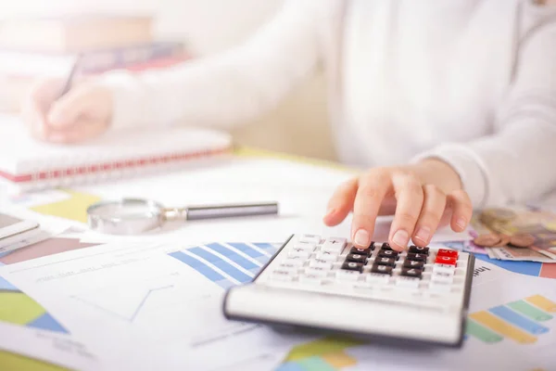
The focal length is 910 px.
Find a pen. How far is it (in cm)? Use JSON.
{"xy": [70, 76], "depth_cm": 90.9}
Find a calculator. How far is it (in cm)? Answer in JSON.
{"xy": [360, 291], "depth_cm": 58.0}
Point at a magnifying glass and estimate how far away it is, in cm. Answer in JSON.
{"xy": [159, 213], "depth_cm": 73.3}
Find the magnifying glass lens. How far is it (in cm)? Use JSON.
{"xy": [127, 211], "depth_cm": 75.5}
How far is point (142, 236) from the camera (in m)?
0.712
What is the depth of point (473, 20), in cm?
98.9
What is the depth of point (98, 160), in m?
0.858
